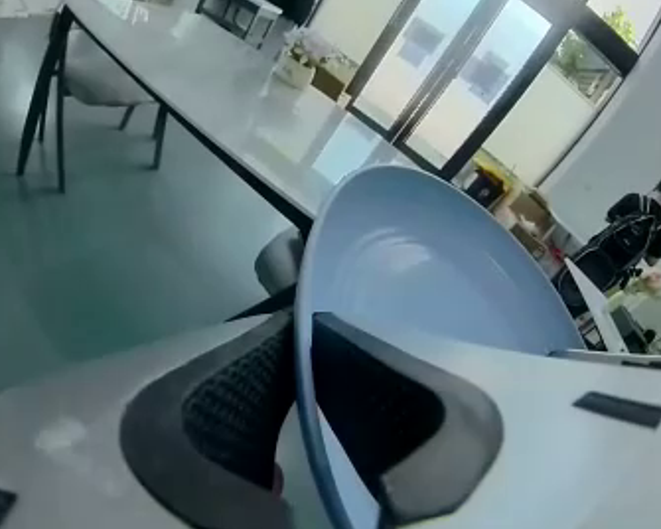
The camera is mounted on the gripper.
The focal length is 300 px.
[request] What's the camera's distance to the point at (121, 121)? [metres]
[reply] approximately 1.161 metres
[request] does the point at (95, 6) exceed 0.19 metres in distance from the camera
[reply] yes
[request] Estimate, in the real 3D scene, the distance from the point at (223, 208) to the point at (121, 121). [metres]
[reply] approximately 0.729 metres
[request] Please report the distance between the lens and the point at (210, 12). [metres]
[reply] approximately 1.990 metres
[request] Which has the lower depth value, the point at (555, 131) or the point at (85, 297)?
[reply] the point at (85, 297)
